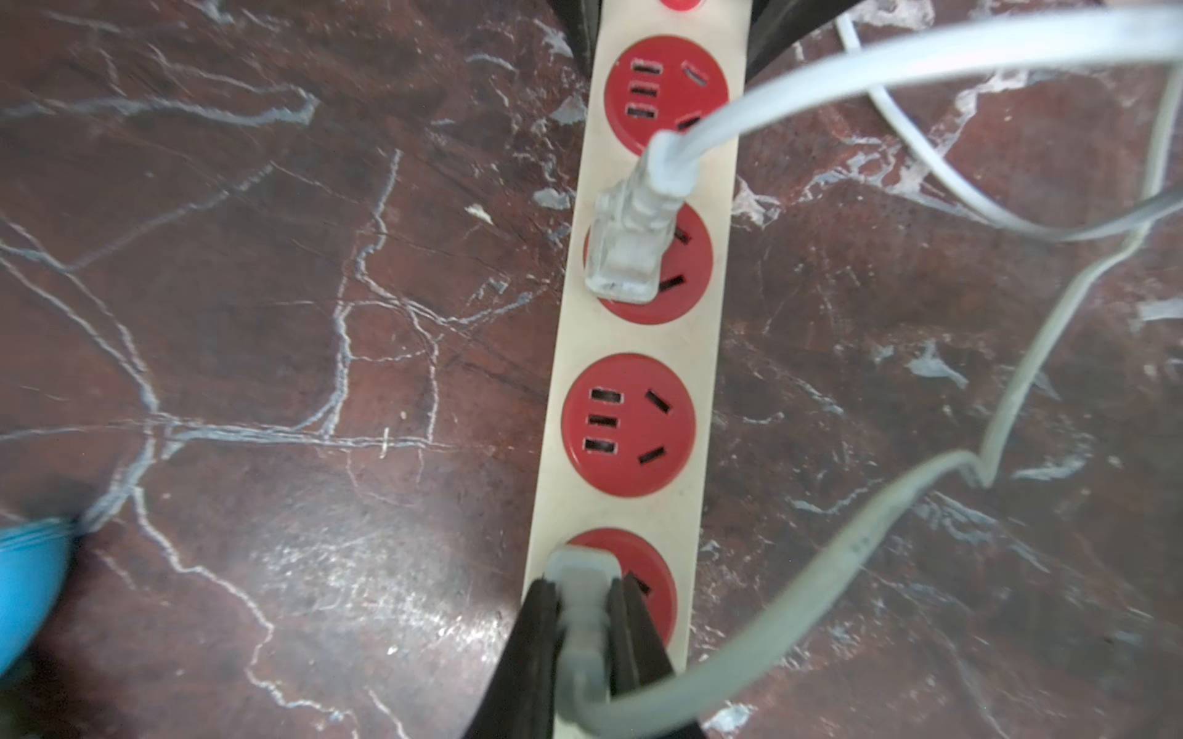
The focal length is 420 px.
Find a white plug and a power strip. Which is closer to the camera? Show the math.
White plug: at (638, 209), depth ≈ 8.6 cm
Power strip: at (577, 509), depth ≈ 11.2 cm
Depths: 8.6 < 11.2
Closer to the camera: white plug
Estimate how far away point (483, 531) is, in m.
0.14
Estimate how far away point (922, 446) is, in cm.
15.8
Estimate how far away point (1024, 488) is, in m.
0.16
